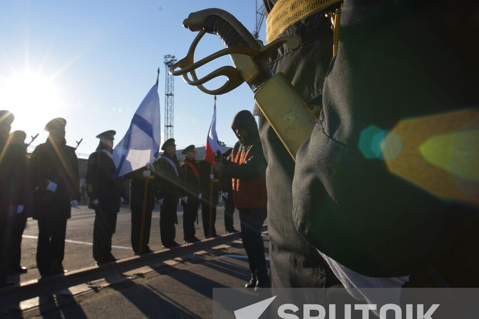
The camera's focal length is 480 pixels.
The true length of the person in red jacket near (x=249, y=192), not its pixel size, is 1.67m.
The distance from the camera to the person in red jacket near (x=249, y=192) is 4.53m.
